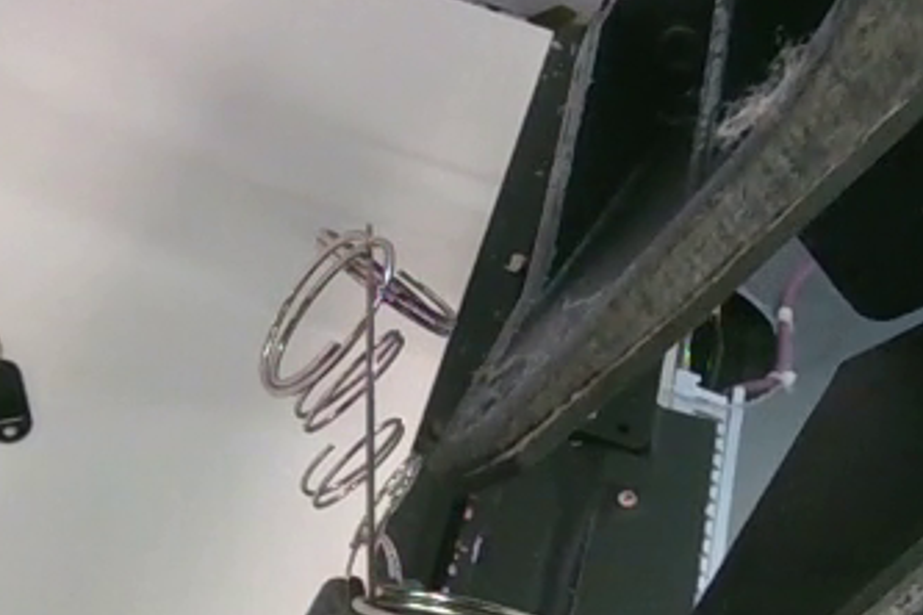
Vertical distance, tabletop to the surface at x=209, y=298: 0.000 m
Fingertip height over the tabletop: 0.347 m
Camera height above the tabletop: 0.478 m
